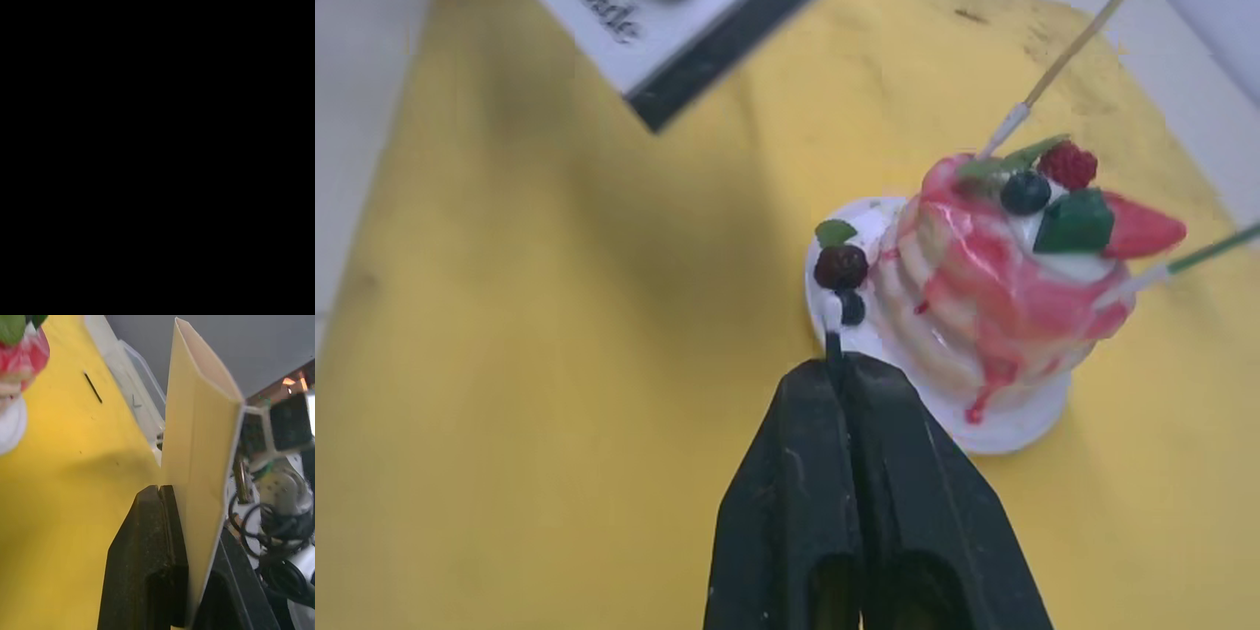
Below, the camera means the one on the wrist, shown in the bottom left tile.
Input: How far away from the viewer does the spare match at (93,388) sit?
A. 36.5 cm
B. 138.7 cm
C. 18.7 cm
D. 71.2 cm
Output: A
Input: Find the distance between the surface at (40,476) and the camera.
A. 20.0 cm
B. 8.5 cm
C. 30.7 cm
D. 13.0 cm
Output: A
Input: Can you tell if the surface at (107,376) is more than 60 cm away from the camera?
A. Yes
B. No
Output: B
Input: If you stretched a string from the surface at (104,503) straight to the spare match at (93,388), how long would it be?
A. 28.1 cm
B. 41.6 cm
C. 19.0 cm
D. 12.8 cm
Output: C
